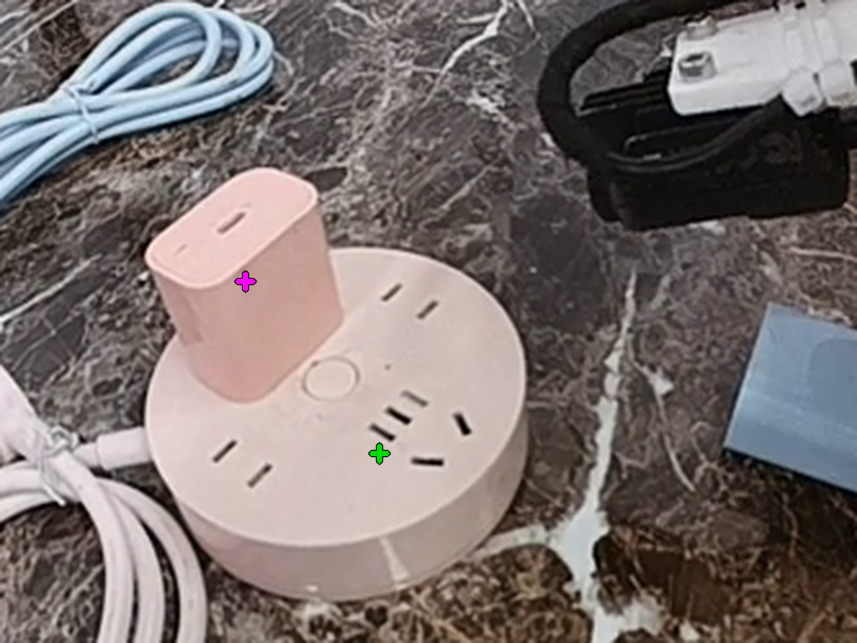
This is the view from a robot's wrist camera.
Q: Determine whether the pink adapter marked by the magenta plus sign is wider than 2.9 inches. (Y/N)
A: N
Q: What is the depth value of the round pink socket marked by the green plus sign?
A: roughly 8.3 inches
